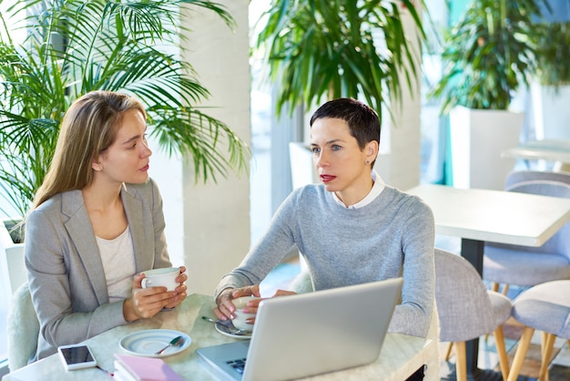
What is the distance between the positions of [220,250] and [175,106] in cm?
78

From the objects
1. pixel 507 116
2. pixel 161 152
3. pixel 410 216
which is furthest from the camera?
pixel 507 116

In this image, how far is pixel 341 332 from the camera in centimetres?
154

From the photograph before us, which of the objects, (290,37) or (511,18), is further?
(511,18)

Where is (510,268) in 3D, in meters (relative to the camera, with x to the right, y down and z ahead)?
(1.06, 0.37, 3.54)

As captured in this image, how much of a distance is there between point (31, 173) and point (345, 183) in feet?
4.99

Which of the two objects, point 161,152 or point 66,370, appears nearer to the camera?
point 66,370

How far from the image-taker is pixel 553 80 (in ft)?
26.0

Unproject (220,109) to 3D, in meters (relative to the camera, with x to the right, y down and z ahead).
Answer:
(-0.30, -0.38, 3.54)

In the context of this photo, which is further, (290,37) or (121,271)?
(290,37)

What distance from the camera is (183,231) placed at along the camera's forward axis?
3.41 metres

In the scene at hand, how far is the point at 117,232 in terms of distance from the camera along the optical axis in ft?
7.25

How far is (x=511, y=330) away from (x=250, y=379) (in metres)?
2.82

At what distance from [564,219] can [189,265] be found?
1.70 metres

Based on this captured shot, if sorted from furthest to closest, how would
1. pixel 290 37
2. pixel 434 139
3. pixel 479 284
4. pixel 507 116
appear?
pixel 434 139, pixel 507 116, pixel 290 37, pixel 479 284

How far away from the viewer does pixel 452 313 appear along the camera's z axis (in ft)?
9.05

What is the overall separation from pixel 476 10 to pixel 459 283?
4862 mm

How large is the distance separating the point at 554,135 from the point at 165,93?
22.7 ft

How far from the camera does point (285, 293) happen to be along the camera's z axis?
77.0 inches

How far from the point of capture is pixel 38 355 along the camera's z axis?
6.68 ft

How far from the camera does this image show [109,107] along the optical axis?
2121mm

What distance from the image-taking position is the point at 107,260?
7.14 feet

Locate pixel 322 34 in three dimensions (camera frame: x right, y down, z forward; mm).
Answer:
(211, -871, 4207)
